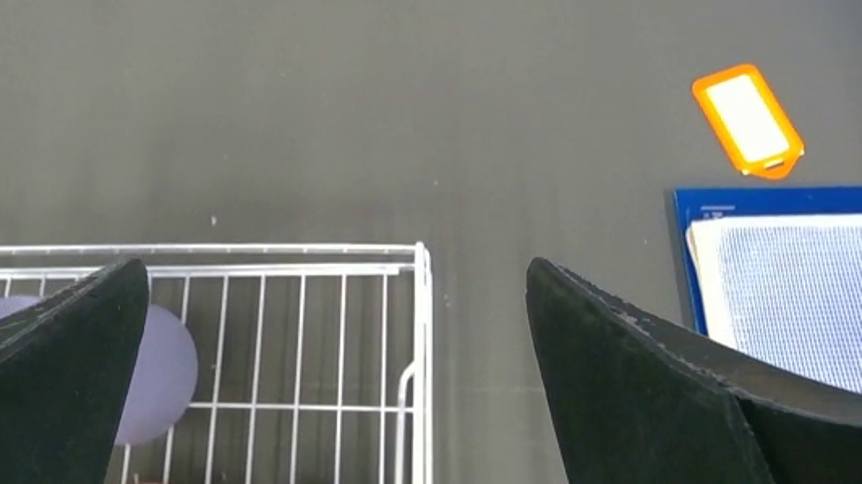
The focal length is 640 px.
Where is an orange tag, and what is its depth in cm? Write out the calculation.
Pixel: (760, 140)
Endpoints: (721, 72), (782, 177)
Span in pixels = sqrt((782 - 721)**2 + (177 - 72)**2) = 121 px
Actual span ~ 8.6 cm
Distance = focal length * actual span / span in pixels = 640 * 8.6 / 121 = 45.5 cm
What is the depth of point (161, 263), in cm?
47.6
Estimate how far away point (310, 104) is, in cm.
50.1
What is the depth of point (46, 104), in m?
0.535
